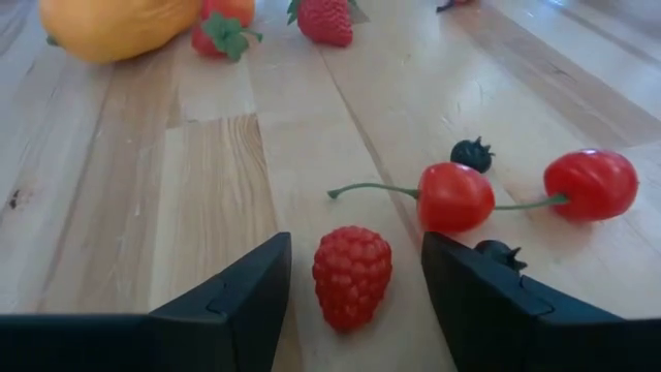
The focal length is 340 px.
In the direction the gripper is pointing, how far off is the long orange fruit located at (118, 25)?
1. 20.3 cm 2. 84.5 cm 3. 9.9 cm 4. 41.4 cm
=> 3.
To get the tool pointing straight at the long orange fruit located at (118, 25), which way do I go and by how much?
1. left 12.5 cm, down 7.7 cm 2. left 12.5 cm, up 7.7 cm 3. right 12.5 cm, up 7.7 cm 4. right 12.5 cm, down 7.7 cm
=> 2.
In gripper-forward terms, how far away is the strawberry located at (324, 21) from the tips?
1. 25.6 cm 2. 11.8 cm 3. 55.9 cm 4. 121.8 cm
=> 2.
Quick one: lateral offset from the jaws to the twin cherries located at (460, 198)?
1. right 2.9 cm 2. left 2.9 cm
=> 1.
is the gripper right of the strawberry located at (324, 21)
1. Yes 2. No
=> 1.
